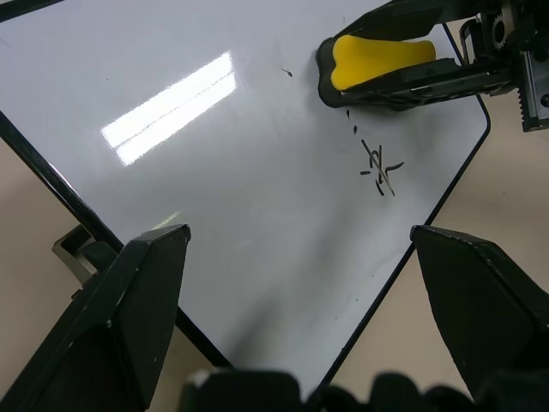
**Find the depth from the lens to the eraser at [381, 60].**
16.5cm

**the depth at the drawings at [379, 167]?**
19.7cm

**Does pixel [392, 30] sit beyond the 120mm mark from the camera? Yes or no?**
yes

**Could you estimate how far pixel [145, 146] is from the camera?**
13.0cm

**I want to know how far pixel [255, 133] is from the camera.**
15.6cm

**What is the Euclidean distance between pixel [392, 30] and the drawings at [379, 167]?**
7.2cm

